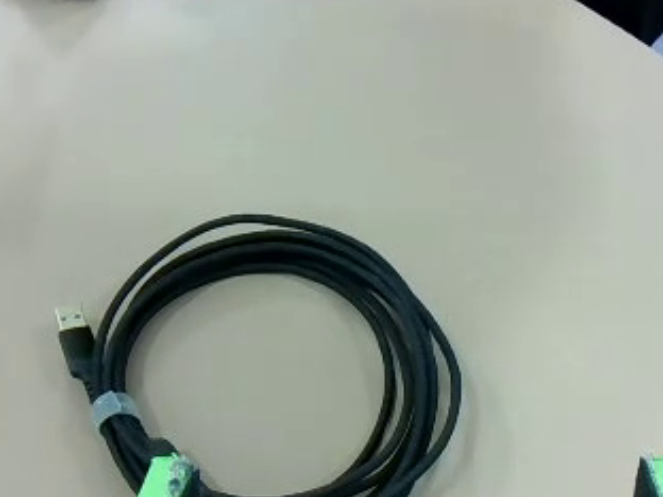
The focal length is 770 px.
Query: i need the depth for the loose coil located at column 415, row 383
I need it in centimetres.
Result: The camera is 30.9 centimetres from the loose coil located at column 415, row 383.
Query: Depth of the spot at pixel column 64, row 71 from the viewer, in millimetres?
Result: Roughly 440 millimetres from the viewpoint.
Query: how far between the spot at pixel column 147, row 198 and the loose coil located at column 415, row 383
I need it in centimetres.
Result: Roughly 16.7 centimetres.
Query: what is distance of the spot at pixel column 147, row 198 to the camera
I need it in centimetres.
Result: Roughly 38.1 centimetres.
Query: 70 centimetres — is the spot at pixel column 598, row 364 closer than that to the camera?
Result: yes
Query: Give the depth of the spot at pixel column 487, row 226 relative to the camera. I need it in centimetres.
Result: 37.7 centimetres from the camera.
